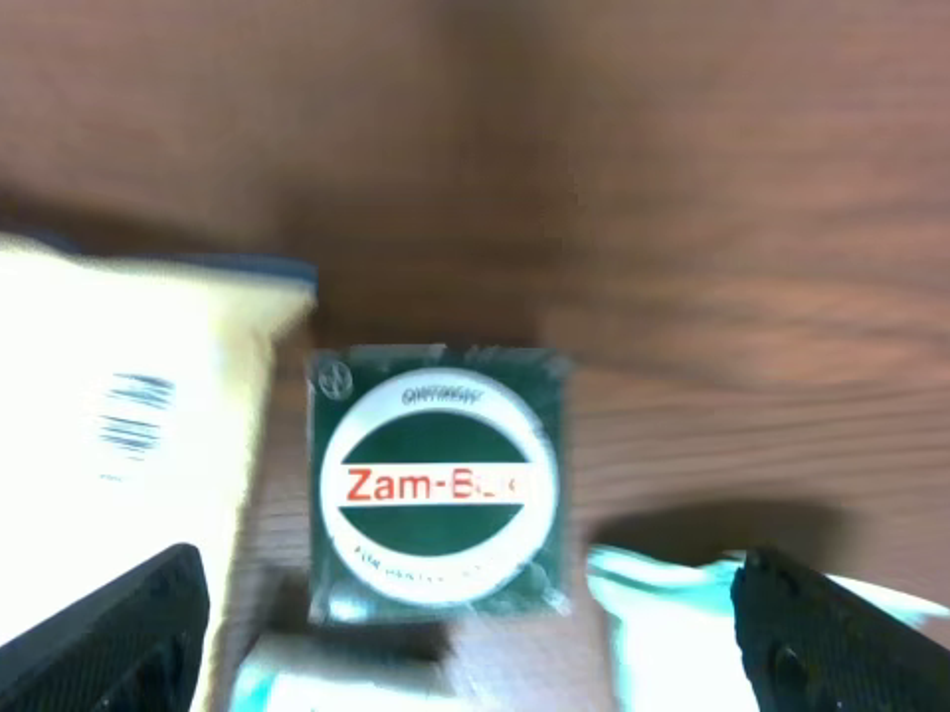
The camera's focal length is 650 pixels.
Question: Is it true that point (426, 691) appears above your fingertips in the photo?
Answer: no

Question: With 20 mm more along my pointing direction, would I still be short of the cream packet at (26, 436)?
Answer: yes

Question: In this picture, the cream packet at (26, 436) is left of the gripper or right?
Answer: left

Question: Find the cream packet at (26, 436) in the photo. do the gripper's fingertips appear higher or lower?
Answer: lower

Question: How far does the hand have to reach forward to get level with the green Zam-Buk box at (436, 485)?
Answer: ~1.8 in

